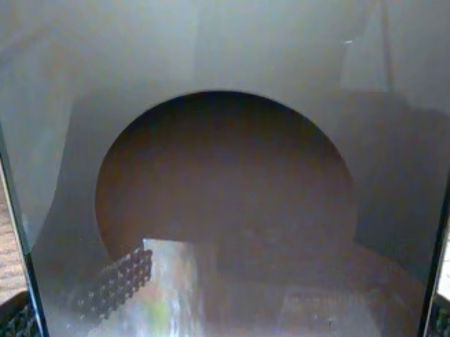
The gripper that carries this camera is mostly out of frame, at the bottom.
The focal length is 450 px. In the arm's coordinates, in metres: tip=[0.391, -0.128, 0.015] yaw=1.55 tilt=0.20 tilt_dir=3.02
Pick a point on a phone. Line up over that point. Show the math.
Phone: at (228, 59)
Spot straight below the gripper: (228, 317)
Gap right in the image ≈ -0.001 m
Gap up in the image ≈ 0.055 m
Image right, in the arm's axes = (cos(yaw), sin(yaw)) = (cos(1.55), sin(1.55)) = (0.021, 1.000)
Image up, in the arm's axes = (-sin(yaw), cos(yaw)) = (-1.000, 0.021)
Move = gap right * image right + gap up * image up = -0.001 * (0.021, 1.000) + 0.055 * (-1.000, 0.021) = (-0.055, 0.000) m
New position = tip + move = (0.391, -0.128) + (-0.055, 0.000) = (0.336, -0.128) m
Length of the move = sqrt((-0.055)^2 + 0.000^2) = 0.055 m
Already lined up (within 0.02 m)? 0.055 >= 0.02, so no
